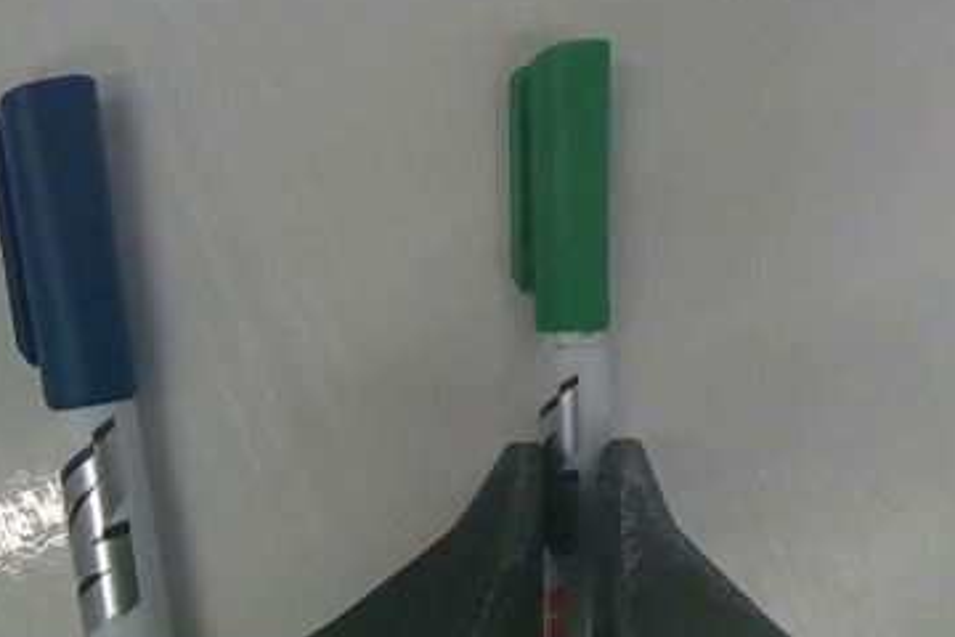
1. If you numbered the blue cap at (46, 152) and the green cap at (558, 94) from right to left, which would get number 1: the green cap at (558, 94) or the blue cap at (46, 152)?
the green cap
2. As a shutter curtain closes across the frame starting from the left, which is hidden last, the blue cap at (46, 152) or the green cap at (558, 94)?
the green cap
